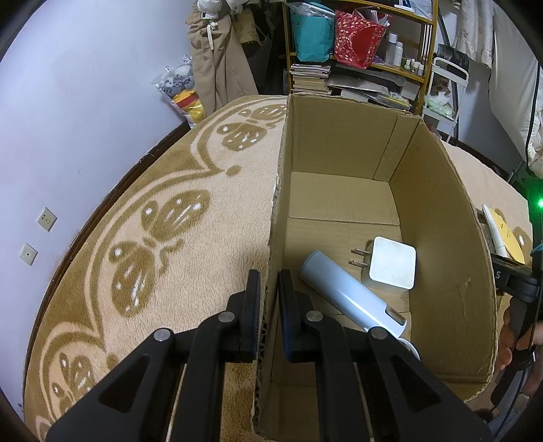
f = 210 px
far object the open cardboard box seen at (339, 150) vs pixel (256, 294):
The open cardboard box seen at (339, 150).
front-most of the pale blue cylinder seen at (343, 292), pixel (126, 290):
The pale blue cylinder seen at (343, 292).
foreground pick, the plush toy bag seen at (183, 92) vs the white plug charger seen at (392, 267):
The white plug charger.
pixel (200, 139) distance to camera:
14.4 inches.
pixel (395, 362) vs pixel (133, 221) farther:
Pixel (133, 221).
pixel (429, 181) z-depth:
6.0 inches.
